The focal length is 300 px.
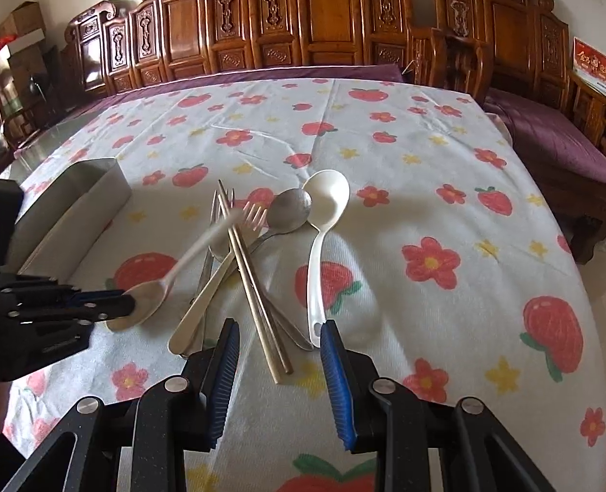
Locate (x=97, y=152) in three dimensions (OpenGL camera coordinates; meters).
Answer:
(-0.410, 0.195, -0.478)

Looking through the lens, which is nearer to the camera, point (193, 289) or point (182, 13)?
point (193, 289)

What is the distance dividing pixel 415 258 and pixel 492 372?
0.388ft

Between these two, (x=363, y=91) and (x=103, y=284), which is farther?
(x=363, y=91)

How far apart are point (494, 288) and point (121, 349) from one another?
0.321 meters

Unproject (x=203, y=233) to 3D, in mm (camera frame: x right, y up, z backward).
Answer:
(-100, 13, -288)

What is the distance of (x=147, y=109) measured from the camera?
61.1 centimetres

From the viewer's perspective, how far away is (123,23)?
3.539 feet

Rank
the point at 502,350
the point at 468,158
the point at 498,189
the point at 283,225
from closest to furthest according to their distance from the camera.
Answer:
the point at 502,350, the point at 283,225, the point at 498,189, the point at 468,158

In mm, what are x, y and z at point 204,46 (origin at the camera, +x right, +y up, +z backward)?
(-449, 963, -1136)

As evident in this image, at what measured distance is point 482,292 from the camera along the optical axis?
0.723ft

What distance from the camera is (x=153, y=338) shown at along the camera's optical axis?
0.209 meters

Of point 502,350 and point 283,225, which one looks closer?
point 502,350

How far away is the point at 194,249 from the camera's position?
26.7cm

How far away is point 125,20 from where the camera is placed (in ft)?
3.497

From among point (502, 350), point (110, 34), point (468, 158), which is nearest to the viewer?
point (502, 350)

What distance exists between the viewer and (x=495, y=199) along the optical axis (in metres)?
0.300

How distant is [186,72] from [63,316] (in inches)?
58.21

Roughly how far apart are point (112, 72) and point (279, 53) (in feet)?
3.348

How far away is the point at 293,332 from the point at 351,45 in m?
1.248

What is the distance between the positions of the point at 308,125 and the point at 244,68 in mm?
1026

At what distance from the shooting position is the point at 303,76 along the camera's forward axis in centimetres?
98.3

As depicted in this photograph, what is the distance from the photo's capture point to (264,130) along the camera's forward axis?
0.437 m
